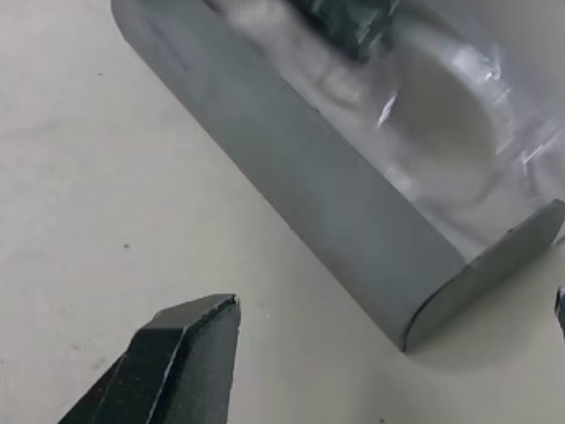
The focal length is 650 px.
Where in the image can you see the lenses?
(463, 100)

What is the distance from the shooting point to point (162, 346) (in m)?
0.067

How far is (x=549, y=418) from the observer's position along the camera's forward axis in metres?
0.095

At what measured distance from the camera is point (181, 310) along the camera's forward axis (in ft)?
0.262

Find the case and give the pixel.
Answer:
(332, 214)

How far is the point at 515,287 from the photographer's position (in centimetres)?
11.7

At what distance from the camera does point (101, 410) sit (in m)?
0.059

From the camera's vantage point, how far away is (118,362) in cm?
6.6
